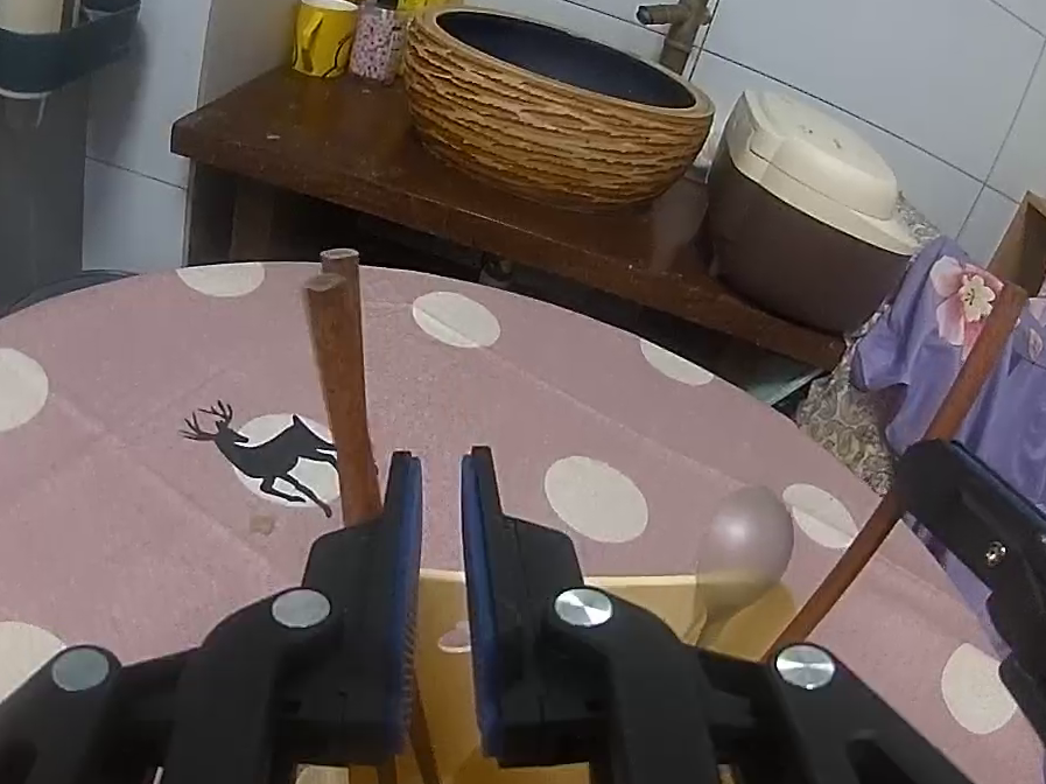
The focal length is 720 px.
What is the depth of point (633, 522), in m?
0.417
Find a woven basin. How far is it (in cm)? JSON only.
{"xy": [546, 112], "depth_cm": 69.2}
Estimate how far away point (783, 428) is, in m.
0.538
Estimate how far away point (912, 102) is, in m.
0.972
